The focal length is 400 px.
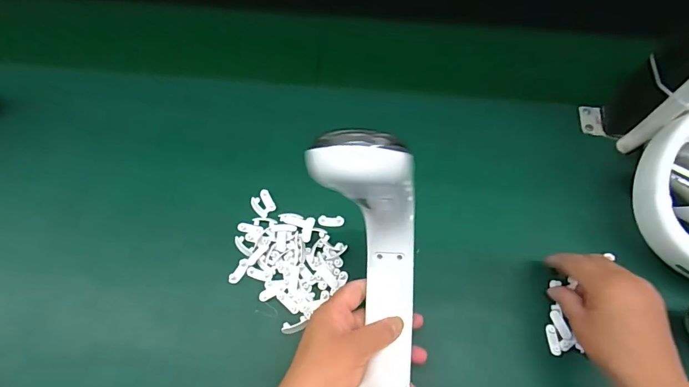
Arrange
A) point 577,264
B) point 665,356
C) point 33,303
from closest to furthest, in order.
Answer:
point 665,356 < point 577,264 < point 33,303

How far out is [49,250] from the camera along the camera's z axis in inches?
16.99

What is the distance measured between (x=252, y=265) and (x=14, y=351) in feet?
0.78

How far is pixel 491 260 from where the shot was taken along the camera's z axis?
44.9cm

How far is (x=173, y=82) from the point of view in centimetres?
62.6

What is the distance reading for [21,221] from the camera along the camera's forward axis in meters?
0.44

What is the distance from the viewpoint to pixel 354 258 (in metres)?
0.43

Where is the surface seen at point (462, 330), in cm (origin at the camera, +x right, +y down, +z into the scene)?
(11.8, 13.6, 40.3)

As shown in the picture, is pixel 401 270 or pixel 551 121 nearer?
pixel 401 270

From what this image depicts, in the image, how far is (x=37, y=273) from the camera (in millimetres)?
419

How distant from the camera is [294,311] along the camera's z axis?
40.4 cm

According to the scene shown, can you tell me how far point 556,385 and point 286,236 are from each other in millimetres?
302

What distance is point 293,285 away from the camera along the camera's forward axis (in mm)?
413

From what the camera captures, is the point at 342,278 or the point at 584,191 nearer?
the point at 342,278

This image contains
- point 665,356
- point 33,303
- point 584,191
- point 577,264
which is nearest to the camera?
point 665,356

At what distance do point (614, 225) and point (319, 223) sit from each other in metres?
0.32

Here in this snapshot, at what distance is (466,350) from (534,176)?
24.0 cm

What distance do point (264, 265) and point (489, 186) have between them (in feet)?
0.98

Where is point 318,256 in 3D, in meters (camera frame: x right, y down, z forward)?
(-0.027, 0.067, 0.426)

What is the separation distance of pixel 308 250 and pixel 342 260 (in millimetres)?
37

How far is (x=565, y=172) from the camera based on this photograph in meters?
0.49

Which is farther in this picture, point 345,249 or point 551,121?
point 551,121

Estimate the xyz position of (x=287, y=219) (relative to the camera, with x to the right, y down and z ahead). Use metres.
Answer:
(-0.062, 0.028, 0.444)
